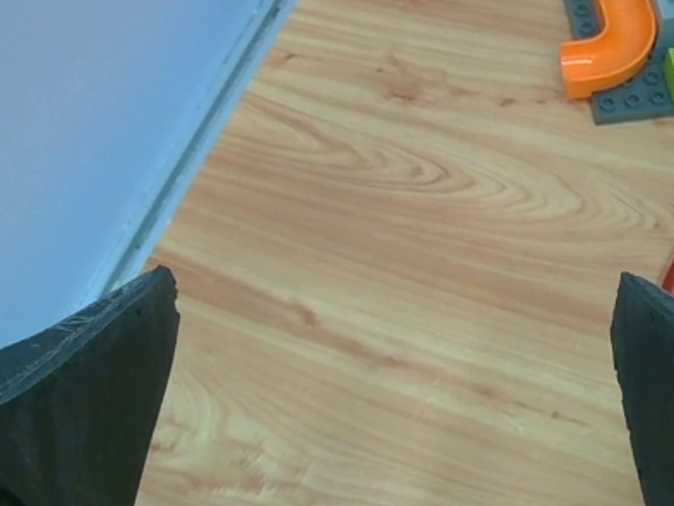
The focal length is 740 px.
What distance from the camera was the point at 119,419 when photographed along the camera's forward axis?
122 millimetres

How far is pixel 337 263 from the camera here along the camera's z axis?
451 mm

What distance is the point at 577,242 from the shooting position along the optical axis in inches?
16.76

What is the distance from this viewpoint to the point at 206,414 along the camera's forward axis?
42.6 cm

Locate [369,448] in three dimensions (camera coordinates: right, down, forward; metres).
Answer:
(0.018, 0.103, 0.400)

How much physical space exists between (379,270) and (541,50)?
0.19 meters

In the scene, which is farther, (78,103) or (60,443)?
(78,103)

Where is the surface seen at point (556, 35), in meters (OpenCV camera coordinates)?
(0.152, -0.150, 0.492)

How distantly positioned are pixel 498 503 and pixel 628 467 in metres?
0.07

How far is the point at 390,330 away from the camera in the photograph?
1.399 feet

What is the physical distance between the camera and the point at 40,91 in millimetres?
429

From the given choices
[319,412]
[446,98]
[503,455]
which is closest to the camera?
[503,455]

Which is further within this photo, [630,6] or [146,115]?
[146,115]

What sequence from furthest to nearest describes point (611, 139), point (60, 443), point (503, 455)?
point (611, 139) → point (503, 455) → point (60, 443)

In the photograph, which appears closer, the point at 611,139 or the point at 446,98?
the point at 611,139

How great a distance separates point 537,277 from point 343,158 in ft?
0.48

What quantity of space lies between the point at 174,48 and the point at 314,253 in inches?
7.26

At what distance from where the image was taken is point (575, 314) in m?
0.41

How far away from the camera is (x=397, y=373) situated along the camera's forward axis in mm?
415

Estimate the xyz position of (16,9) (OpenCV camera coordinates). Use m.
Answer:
(-0.169, -0.129, 0.398)

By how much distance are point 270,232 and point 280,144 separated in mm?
65

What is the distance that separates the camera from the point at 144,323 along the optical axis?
0.13 meters

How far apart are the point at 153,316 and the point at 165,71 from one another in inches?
16.31
